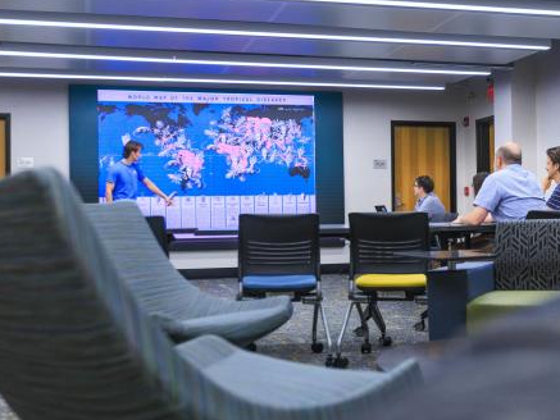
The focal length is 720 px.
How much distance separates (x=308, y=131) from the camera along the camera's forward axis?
9.04 meters

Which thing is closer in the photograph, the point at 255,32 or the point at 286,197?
the point at 255,32

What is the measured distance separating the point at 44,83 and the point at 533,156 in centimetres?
573

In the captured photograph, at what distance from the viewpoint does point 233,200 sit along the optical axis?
8774mm

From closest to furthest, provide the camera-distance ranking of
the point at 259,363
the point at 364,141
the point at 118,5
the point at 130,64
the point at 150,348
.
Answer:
the point at 150,348
the point at 259,363
the point at 118,5
the point at 130,64
the point at 364,141

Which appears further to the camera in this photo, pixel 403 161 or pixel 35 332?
pixel 403 161

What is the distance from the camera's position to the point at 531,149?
26.5 feet

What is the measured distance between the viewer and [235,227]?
8.77 m

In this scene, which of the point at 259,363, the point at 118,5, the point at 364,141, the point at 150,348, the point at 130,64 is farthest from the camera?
the point at 364,141

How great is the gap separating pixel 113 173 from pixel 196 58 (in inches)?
62.0

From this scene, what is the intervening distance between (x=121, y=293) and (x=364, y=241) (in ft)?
10.8

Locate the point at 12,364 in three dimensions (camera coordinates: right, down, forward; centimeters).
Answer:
(-32, 19, 88)

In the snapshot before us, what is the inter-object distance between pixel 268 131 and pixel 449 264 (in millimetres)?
5724

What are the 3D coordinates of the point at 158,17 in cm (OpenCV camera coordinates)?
(-102, -162, 609)

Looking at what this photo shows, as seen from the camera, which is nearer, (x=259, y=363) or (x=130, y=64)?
(x=259, y=363)

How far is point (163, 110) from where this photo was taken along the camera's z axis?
8.63 meters

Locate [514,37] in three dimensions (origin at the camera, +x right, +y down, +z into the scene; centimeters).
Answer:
(224, -165, 673)

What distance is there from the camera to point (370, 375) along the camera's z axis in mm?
1101

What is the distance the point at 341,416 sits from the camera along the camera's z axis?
3.00 ft

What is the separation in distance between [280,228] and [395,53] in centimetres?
382

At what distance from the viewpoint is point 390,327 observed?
4.82m

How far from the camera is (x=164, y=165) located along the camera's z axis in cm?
860

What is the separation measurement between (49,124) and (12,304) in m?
8.10
